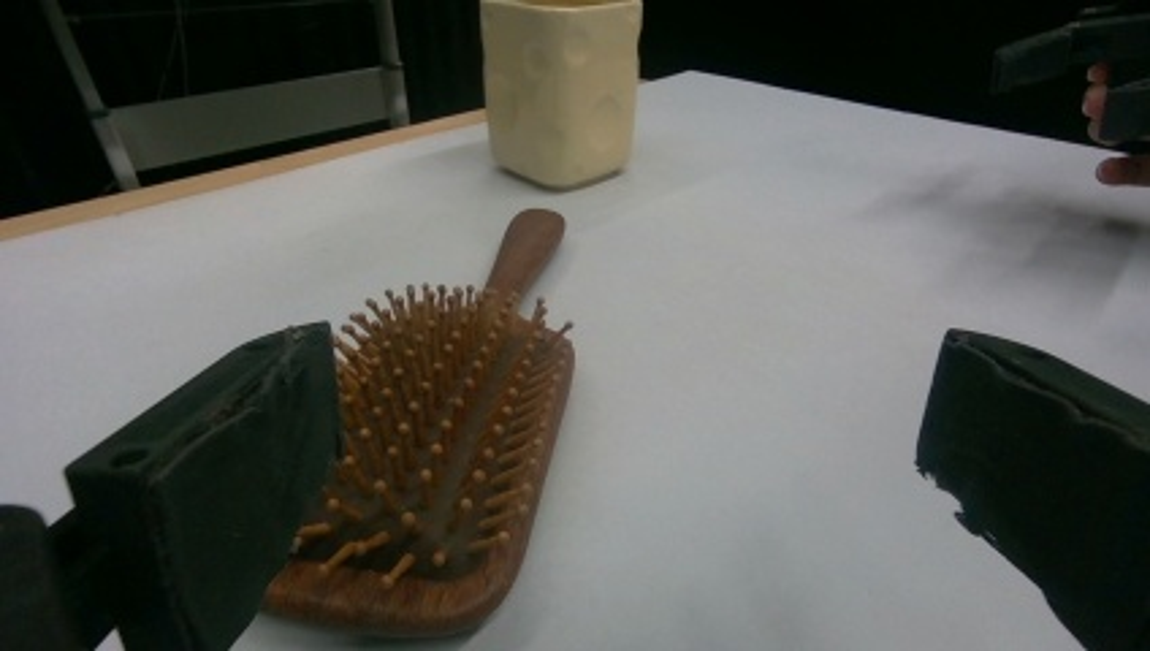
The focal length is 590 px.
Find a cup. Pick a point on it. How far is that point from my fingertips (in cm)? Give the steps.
Where the fingertips would meet: pixel (625, 365), depth ≈ 11.4 cm
Cup: pixel (562, 82), depth ≈ 34.7 cm
Ahead = object depth - fingertip depth = 34.7 - 11.4 = 23.3 cm
Right of the fingertips ≈ -1.7 cm
Down from the fingertips ≈ -15.1 cm
Straight-line distance = √(ahead² + right² + down²) = √(23.3² + (-1.7)² + (-15.1)²) = 27.8 cm
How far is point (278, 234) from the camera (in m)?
0.34
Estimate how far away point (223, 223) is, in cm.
34.7
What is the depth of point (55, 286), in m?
0.29
